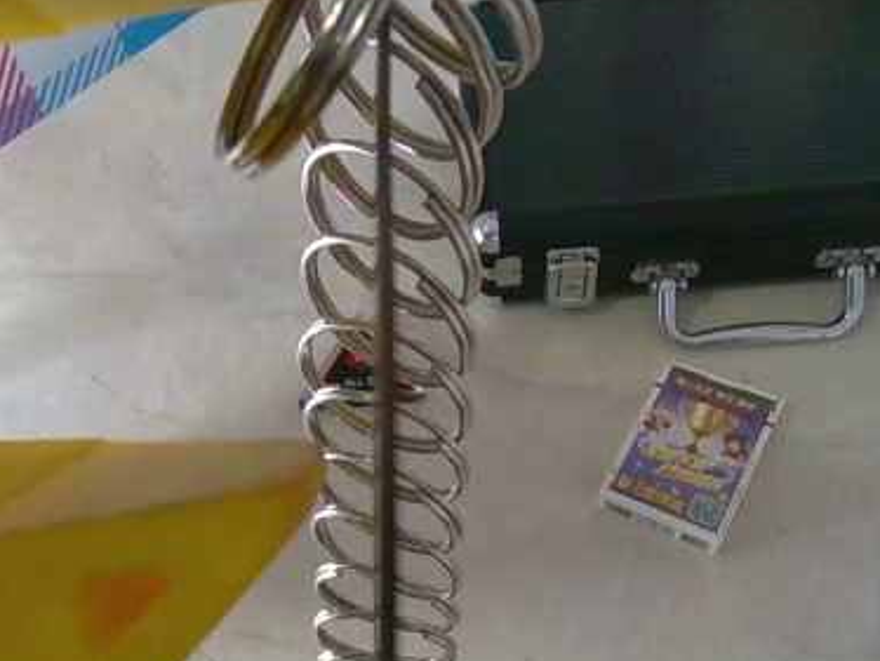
width check, the small printed card vs 0.04 m: is it wider
Yes
